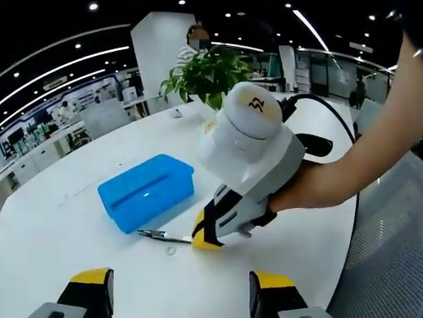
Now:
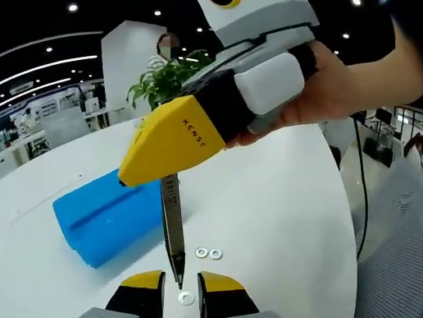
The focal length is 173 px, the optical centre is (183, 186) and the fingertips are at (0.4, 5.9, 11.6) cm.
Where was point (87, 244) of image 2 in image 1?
[124, 217]
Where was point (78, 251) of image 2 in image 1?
[116, 222]
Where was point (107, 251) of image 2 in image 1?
[141, 220]
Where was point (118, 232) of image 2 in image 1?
[148, 206]
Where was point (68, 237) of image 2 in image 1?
[110, 213]
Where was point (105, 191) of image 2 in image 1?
[141, 176]
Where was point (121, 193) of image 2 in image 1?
[155, 177]
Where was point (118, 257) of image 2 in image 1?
[148, 223]
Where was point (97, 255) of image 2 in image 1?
[132, 224]
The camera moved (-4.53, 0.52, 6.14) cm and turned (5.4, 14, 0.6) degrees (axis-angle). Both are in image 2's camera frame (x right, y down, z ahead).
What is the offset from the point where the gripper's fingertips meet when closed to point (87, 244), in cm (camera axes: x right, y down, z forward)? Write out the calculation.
In image 1: (124, 217)
Lens distortion: too large to triangulate
Depth ≈ 15.7 cm
Right of the camera ≈ -10.3 cm
Down from the camera ≈ 6.1 cm
From the fingertips = (right, down, depth) - fingertips = (-10.3, 6.1, 15.7) - (0.4, 5.9, 11.6) = (-10.7, 0.2, 4.1) cm
Between the fingers? no
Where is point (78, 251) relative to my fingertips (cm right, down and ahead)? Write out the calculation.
In image 1: (116, 222)
Lens distortion: too large to triangulate
Depth ≈ 15.4 cm
Right of the camera ≈ -11.5 cm
Down from the camera ≈ 7.0 cm
From the fingertips = (right, down, depth) - fingertips = (-11.5, 7.0, 15.4) - (0.4, 5.9, 11.6) = (-11.9, 1.1, 3.8) cm
Between the fingers? no
